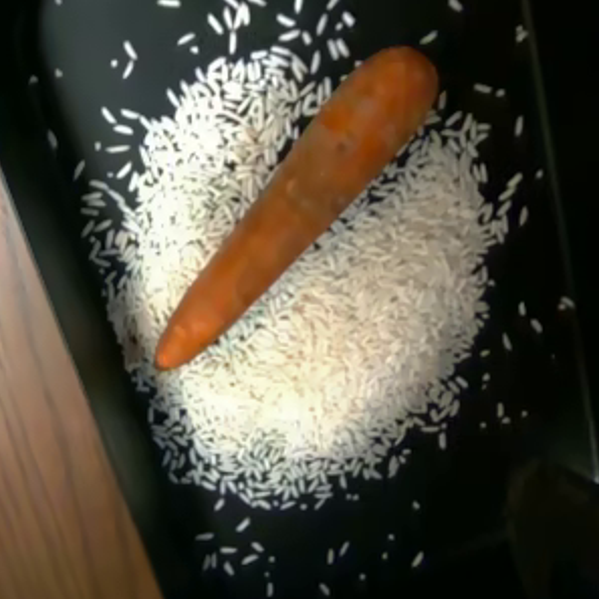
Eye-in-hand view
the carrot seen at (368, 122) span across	2.1 cm
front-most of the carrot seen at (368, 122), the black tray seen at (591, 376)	the carrot
